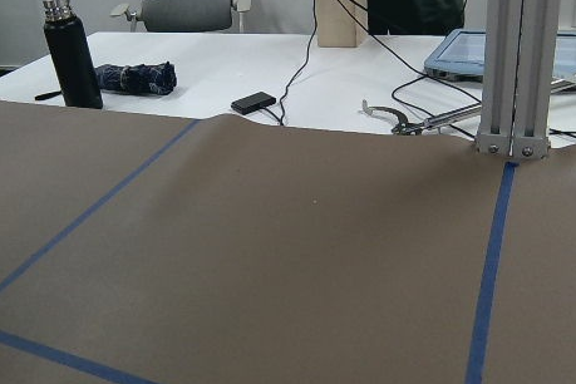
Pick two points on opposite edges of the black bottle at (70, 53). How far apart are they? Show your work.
Real size: about 6.9 cm
Edges: (52, 58), (88, 49)
Size in the image = sqrt((88 - 52)^2 + (58 - 49)^2) = 37 px
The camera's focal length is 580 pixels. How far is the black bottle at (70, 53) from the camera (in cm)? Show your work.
Distance = focal length * real size / size in the image = 580 * 6.9 / 37 = 108.2 cm
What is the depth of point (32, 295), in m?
0.507
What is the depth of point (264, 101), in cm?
106.5
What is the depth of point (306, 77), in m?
1.172
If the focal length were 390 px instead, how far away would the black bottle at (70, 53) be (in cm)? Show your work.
Distance = focal length * real size / size in the image = 390 * 6.9 / 37 = 72.7 cm
